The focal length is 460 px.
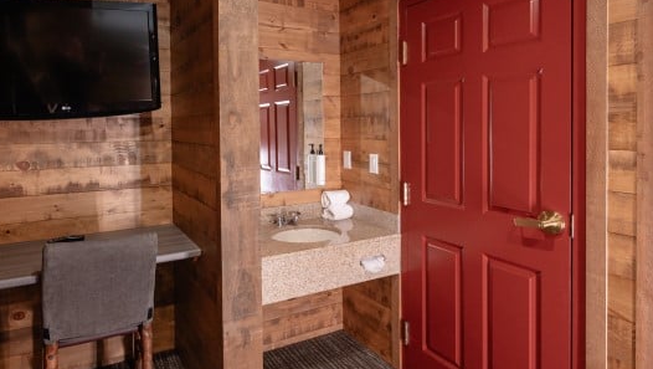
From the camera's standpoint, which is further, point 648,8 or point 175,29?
point 175,29

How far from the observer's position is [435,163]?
2.34 meters

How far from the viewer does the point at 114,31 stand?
2036 millimetres

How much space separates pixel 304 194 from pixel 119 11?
58.8 inches

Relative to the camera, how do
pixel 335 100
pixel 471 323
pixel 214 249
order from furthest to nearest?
1. pixel 335 100
2. pixel 471 323
3. pixel 214 249

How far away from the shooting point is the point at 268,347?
286 cm

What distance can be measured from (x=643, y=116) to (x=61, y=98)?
2270mm

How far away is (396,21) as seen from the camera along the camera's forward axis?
243 centimetres

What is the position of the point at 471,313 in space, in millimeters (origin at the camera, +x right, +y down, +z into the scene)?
(655, 590, 2252)

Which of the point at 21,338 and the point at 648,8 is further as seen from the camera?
the point at 21,338

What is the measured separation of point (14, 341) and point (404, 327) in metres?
2.04

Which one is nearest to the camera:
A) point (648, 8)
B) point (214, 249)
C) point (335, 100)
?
point (648, 8)

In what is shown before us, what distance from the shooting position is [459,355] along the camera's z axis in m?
2.34

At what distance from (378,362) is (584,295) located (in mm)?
1313

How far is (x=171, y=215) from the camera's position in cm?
257

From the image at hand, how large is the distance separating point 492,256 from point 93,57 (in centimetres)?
202

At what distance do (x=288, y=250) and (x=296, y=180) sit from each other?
0.70 metres

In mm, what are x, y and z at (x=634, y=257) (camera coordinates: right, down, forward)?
(1009, 236, 1658)

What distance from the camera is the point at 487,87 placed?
2.05 metres

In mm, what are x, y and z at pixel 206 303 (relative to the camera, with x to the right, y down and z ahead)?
(-550, 539, 2075)

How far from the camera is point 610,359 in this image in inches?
69.4

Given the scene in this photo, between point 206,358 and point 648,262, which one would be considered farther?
point 206,358

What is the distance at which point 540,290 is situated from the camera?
1948 mm
